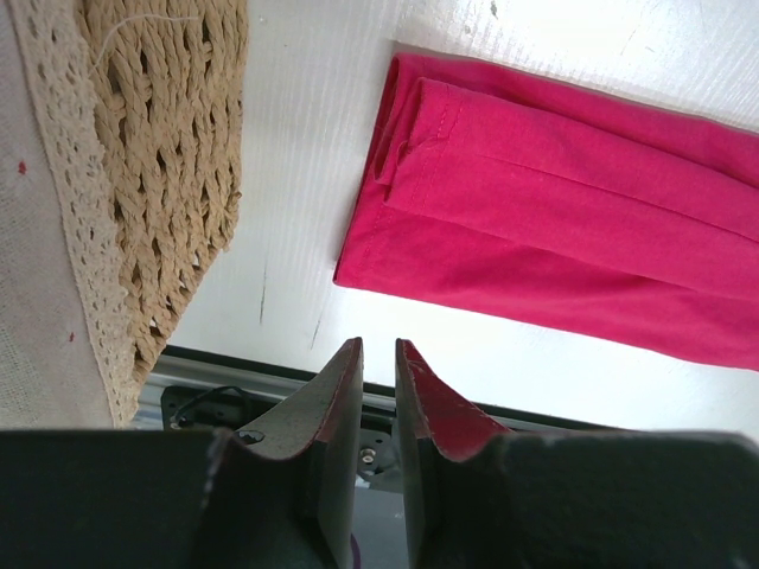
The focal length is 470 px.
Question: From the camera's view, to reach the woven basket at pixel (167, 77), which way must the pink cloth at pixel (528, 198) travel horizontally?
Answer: left

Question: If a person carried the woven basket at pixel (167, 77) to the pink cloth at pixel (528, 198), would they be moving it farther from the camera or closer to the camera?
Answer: farther

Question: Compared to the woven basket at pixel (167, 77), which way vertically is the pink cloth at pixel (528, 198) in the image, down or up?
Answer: down

